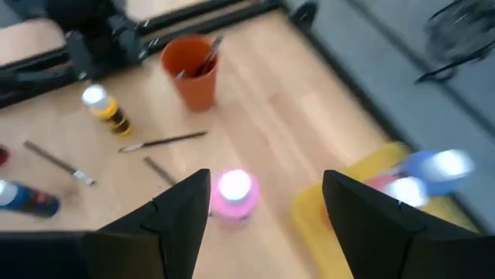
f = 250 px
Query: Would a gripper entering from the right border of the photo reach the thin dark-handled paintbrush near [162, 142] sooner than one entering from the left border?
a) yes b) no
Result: b
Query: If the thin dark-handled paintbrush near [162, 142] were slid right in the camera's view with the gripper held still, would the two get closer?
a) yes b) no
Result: a
